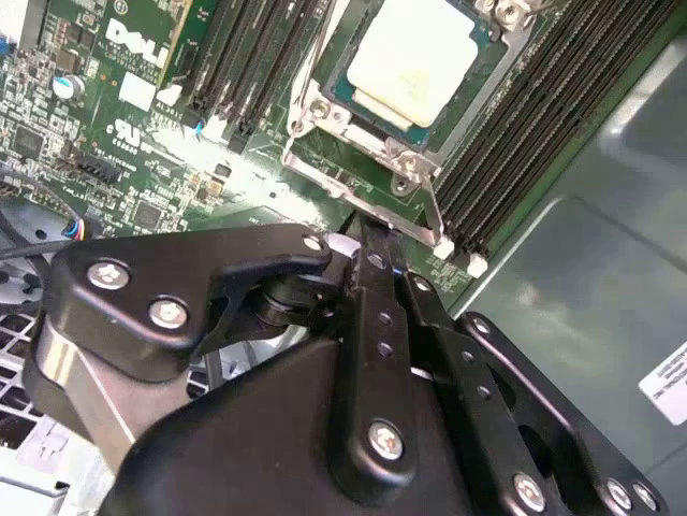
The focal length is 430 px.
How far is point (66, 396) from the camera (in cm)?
7.5
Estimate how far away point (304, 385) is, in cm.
7.6
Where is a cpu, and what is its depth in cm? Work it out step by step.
Location: (413, 55)
Endpoints: (369, 25), (459, 84)
Apparent span = √((459 - 369)² + (84 - 25)²) = 108 px
Actual span ≈ 4.4 cm
Distance from the camera = focal length · actual span / apparent span = 430 · 4.4 / 108 = 17.5 cm
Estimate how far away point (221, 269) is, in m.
0.088
